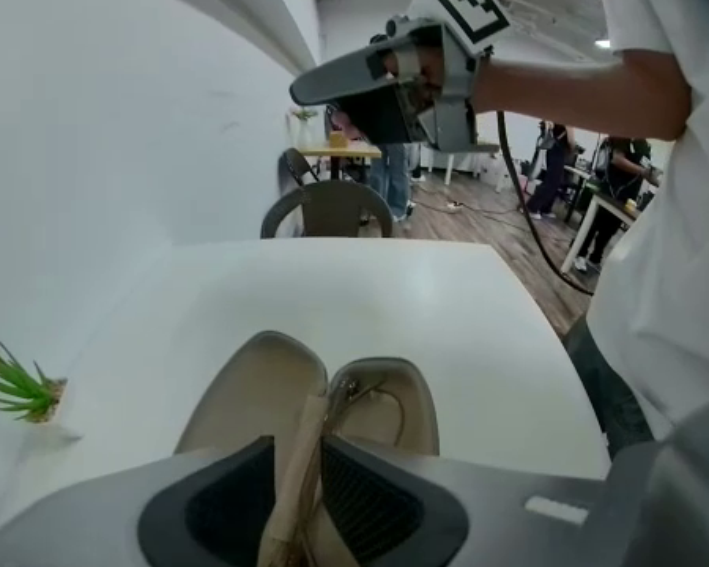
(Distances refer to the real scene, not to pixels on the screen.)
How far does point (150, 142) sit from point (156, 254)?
0.22 meters

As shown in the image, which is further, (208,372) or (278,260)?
(278,260)

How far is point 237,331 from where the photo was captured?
0.23 m

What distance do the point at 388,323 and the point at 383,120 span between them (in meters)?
0.21

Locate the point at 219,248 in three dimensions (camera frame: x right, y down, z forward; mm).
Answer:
(-234, -70, 377)

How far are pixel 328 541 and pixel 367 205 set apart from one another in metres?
1.08

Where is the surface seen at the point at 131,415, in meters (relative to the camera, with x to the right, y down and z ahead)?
(-0.207, 0.121, 0.138)

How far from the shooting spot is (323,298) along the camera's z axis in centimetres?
28.7

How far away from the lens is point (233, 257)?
0.35m

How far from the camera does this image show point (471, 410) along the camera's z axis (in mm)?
192

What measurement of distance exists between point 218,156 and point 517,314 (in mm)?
775

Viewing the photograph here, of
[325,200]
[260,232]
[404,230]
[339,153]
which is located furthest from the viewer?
[404,230]

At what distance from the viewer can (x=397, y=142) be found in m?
0.24

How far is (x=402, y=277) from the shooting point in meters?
0.33

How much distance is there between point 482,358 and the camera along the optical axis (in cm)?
23.7

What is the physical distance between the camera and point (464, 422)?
0.598ft

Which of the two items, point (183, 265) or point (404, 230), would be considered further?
point (404, 230)
